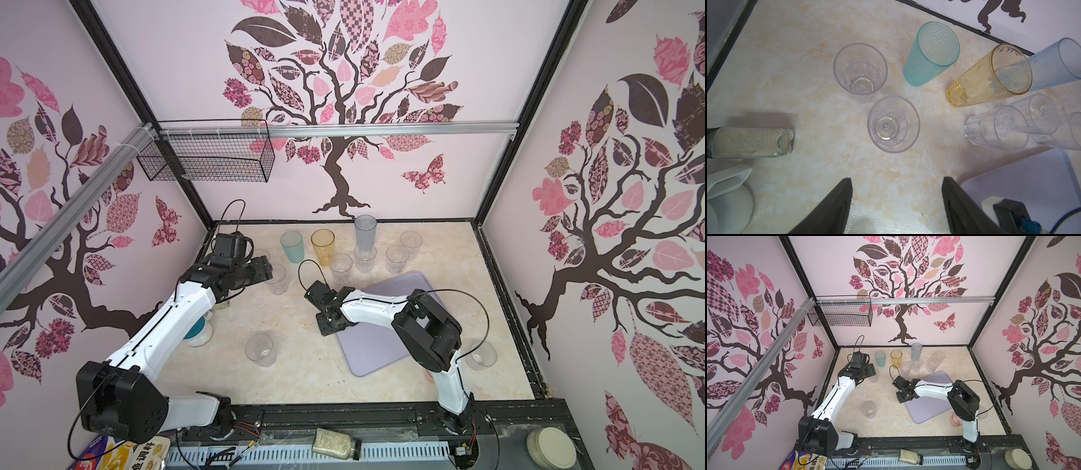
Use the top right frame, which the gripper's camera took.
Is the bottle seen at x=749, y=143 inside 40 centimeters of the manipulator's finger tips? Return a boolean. True
